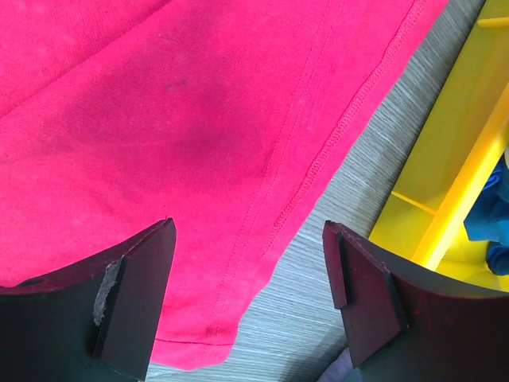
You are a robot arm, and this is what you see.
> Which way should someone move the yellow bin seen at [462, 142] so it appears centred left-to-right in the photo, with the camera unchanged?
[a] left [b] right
[a]
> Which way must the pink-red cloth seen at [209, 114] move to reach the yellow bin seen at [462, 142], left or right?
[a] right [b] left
[a]
